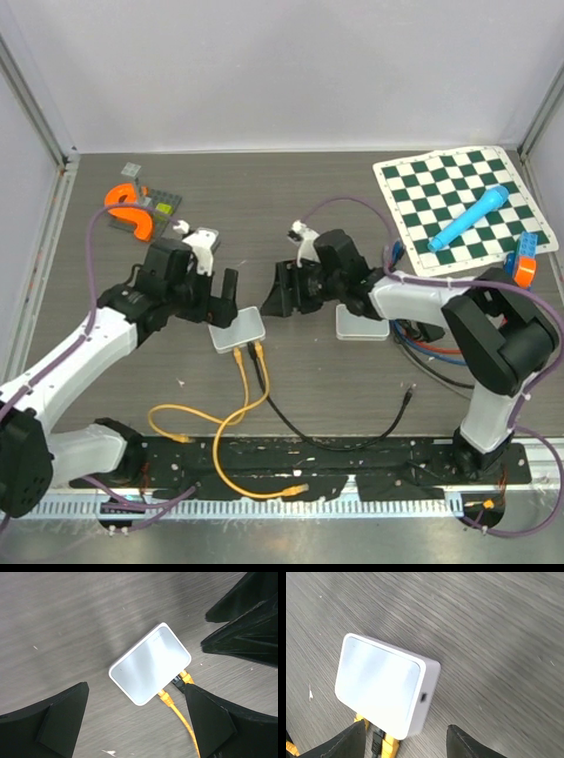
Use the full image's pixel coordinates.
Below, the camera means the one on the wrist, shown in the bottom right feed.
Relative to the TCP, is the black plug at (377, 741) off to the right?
no
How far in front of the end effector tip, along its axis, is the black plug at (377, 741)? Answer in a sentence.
Looking down the gripper's axis, the fingertips are behind the black plug at (377, 741) by 33 mm.
